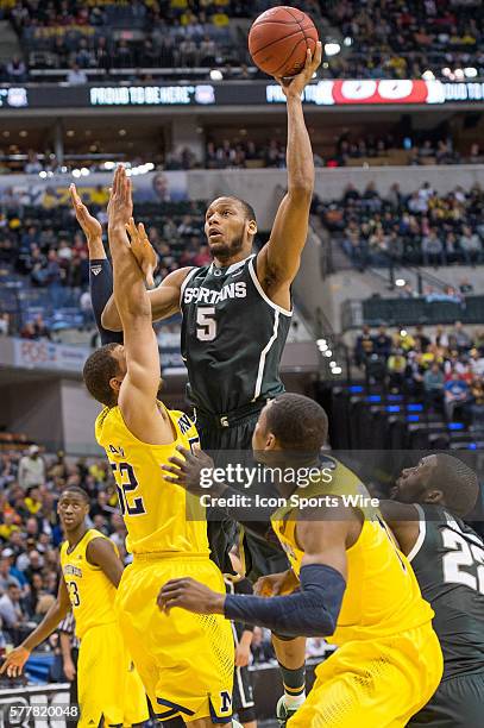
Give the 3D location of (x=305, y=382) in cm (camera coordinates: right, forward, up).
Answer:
(121, 2327, -35)

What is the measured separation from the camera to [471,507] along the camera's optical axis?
16.2 ft

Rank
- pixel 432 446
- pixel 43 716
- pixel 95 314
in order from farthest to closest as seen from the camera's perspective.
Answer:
1. pixel 432 446
2. pixel 43 716
3. pixel 95 314

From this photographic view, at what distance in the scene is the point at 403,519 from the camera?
15.1 ft

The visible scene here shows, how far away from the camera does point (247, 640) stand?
7.06 metres

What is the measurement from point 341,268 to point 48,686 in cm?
1708

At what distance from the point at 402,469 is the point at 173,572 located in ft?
3.42

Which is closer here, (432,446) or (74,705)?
(74,705)

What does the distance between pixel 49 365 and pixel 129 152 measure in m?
12.5

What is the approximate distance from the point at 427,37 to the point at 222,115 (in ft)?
19.5

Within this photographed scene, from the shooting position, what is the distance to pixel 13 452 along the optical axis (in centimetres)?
1989

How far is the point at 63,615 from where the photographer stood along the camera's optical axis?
7797 mm

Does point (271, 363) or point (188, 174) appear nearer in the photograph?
point (271, 363)

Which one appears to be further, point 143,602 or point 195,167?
point 195,167

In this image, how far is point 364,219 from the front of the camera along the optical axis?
27453mm

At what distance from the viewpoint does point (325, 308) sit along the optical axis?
25.0 metres

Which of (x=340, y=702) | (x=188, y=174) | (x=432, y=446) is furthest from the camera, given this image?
(x=188, y=174)

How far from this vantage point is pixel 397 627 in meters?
4.19

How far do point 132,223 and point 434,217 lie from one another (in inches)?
938

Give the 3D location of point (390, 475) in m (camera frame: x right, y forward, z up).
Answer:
(0.62, 5.05, -0.46)

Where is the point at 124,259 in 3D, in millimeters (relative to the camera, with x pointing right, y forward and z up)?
(-467, 4805, 413)

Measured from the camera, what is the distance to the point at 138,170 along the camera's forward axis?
94.4 feet

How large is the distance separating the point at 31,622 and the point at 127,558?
163cm
